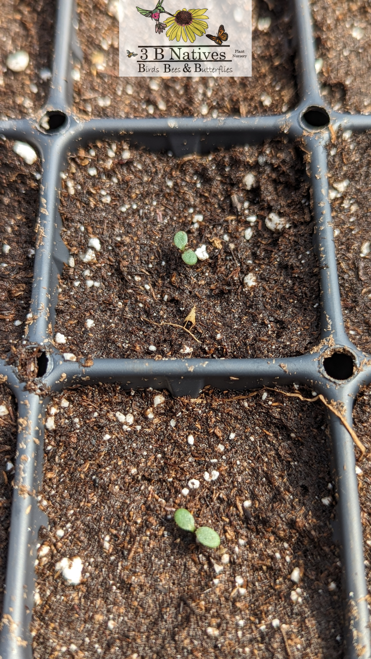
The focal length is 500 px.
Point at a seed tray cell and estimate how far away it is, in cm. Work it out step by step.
Location: (158, 267)
Edges: (69, 250), (315, 255)
Span in the image = √((315 - 69)² + (255 - 250)²) = 246 px
True span ≈ 3.7 cm
Depth = focal length · true span / span in the image = 500 · 3.7 / 246 = 7.5 cm
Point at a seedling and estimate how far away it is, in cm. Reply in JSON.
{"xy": [199, 532], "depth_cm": 6.4}
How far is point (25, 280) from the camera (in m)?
0.07
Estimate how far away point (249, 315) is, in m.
0.07
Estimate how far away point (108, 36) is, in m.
0.09
